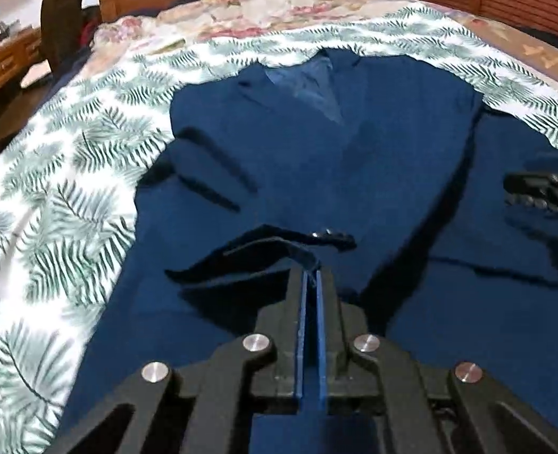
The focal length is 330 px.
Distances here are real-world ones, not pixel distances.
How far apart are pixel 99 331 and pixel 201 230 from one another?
121 mm

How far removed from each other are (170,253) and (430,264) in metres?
0.199

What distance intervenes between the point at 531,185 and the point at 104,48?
57.17 inches

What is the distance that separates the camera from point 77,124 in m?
0.516

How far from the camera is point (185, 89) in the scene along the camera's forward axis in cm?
48.1

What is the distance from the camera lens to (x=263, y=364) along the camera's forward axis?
0.251 feet

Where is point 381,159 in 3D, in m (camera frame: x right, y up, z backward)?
(0.097, 0.064, -0.296)

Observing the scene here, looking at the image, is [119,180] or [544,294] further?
[119,180]

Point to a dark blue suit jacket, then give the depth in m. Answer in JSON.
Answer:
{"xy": [317, 138], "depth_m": 0.364}

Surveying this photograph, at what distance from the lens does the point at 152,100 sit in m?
0.541

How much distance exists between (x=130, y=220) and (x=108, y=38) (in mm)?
1334

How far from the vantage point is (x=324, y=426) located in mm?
149

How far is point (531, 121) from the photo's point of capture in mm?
357

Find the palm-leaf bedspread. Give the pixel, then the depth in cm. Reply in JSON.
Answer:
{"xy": [51, 170], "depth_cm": 41.7}

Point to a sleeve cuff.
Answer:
(264, 252)

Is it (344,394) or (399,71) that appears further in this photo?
(399,71)

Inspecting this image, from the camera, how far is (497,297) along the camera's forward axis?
0.586 feet

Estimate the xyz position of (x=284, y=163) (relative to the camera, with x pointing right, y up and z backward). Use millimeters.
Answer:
(5, 60, -308)

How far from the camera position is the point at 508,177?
7.84 inches

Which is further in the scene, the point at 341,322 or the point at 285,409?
the point at 341,322
